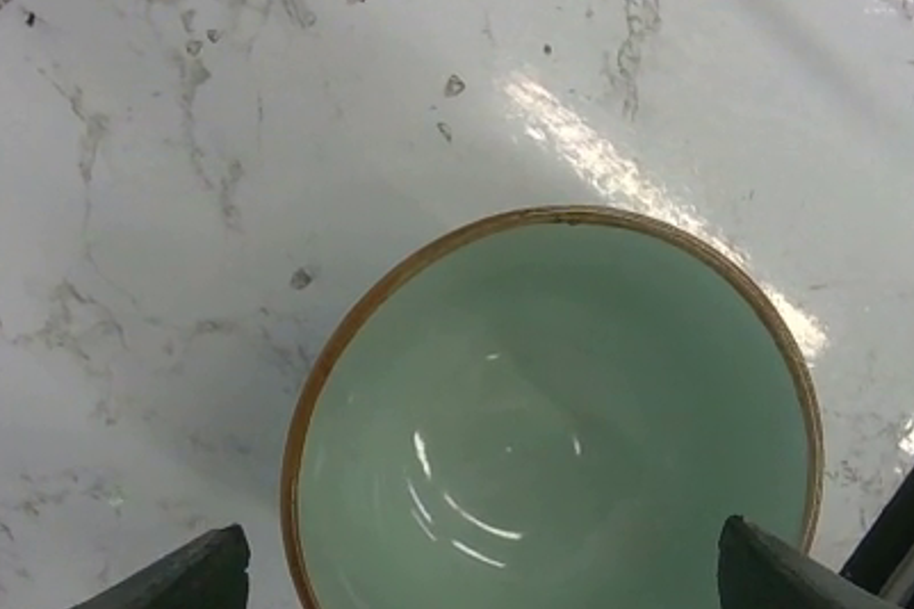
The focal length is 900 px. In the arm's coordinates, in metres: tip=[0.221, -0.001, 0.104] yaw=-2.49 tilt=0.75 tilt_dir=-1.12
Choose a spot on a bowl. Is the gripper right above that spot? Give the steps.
Bowl: at (536, 420)
Spot straight below the gripper: (426, 458)
Error right in the image: about 0.030 m
Error up in the image: about 0.008 m
Image right, in the arm's axes = (cos(yaw), sin(yaw)) = (cos(-2.49), sin(-2.49)) = (-0.795, -0.606)
Image up, in the arm's axes = (-sin(yaw), cos(yaw)) = (0.606, -0.795)
Move = error right * image right + error up * image up = 0.030 * (-0.795, -0.606) + 0.008 * (0.606, -0.795) = (-0.019, -0.025) m
New position = tip + move = (0.221, -0.001) + (-0.019, -0.025) = (0.202, -0.026) m
Distance to move = sqrt((-0.019)^2 + (-0.025)^2) = 0.031 m
Lined up (within 0.02 m)? 0.031 >= 0.02, so no
